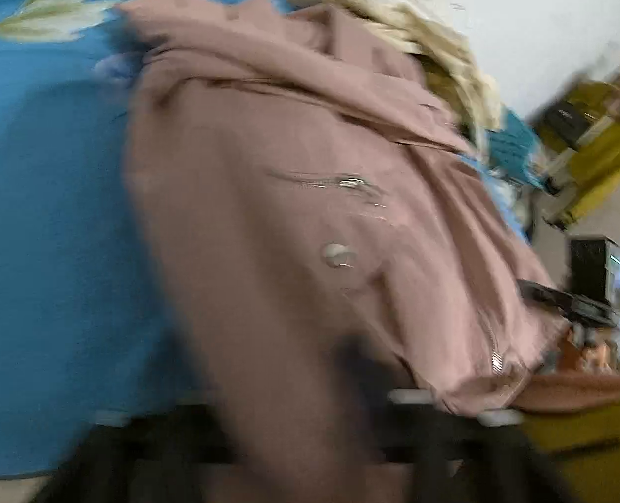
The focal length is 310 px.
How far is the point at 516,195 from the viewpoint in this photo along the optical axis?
106.6cm

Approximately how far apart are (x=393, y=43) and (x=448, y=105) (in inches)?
6.06

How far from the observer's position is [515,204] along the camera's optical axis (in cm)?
108.3

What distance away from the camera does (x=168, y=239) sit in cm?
12.1

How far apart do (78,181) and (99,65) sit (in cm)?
12.3

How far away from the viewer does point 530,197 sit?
3.681 feet

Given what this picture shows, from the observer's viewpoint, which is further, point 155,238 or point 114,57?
point 114,57

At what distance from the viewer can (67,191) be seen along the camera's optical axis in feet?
0.370

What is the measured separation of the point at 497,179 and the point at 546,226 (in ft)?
2.164

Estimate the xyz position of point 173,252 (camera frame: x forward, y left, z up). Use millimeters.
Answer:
(119, 57, 0)

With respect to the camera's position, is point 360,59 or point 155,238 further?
point 360,59

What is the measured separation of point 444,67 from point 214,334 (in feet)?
1.764

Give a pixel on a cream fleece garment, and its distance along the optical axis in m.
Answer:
(426, 38), 0.393 m

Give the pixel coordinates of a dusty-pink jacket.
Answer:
(282, 200)

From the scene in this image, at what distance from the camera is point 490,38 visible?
0.562m

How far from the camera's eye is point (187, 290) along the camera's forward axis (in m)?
0.113

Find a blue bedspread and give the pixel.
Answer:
[15,230]

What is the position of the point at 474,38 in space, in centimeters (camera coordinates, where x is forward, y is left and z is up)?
(55.3, -42.3, 55.1)

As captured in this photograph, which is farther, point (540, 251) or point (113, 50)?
point (540, 251)

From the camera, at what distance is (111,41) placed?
0.580 feet
